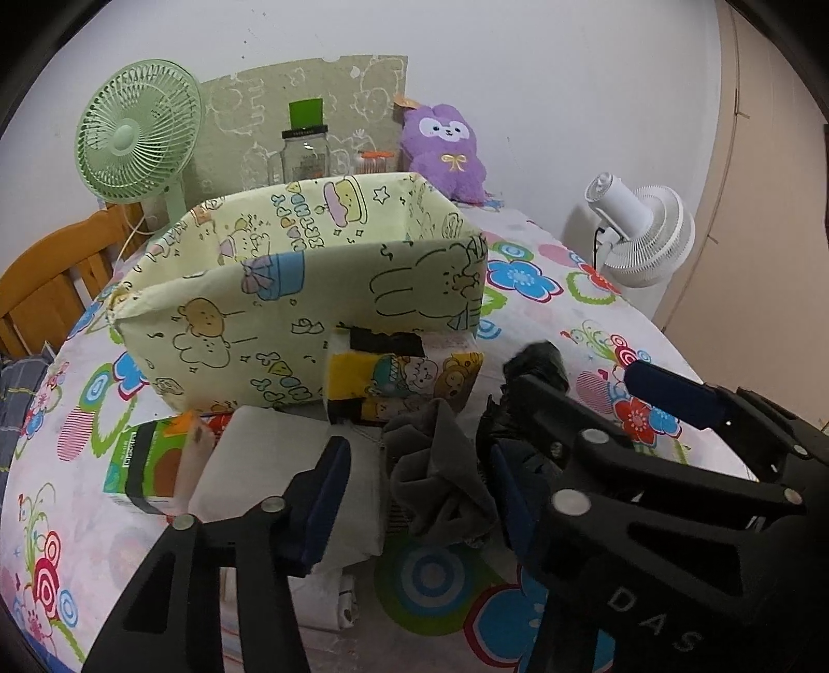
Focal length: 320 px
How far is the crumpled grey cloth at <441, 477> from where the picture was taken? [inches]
around 3.8 inches
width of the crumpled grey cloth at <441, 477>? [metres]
around 0.031 metres
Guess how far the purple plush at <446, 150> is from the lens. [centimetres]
around 44.0 centimetres
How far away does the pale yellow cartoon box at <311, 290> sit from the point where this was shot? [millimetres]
around 130 millimetres
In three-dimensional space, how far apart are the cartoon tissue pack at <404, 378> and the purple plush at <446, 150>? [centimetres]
around 46.5 centimetres
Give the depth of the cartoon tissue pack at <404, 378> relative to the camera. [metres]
around 0.144 metres
